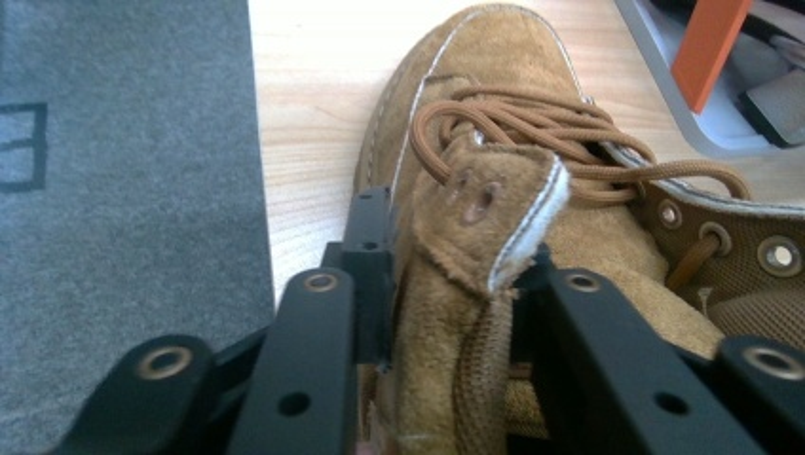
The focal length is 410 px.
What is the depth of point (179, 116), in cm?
88.3
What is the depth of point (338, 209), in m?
0.215
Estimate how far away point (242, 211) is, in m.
0.842
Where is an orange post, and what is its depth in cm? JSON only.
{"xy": [693, 72], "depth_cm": 27.7}
